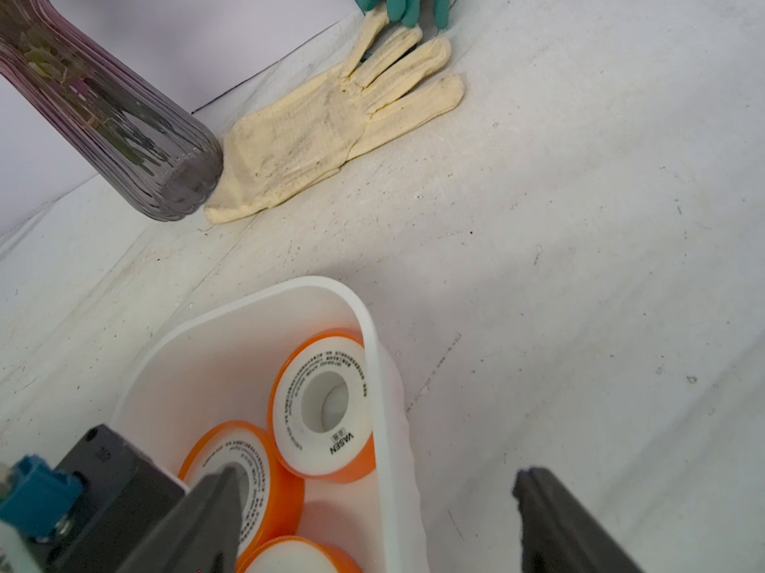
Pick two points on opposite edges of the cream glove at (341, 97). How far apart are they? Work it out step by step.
Real span ≈ 23.3 cm
Edge pixels: (224, 162), (447, 39)
Span in the image = sqrt((447 - 224)^2 + (162 - 39)^2) = 255 px
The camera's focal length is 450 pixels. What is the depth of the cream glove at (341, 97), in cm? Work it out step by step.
Depth = focal length * real span / span in the image = 450 * 23.3 / 255 = 41.1 cm
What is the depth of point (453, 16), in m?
0.41
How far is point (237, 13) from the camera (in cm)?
47.5
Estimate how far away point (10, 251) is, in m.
0.60
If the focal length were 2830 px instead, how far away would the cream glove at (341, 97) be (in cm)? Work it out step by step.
Depth = focal length * real span / span in the image = 2830 * 23.3 / 255 = 258.6 cm
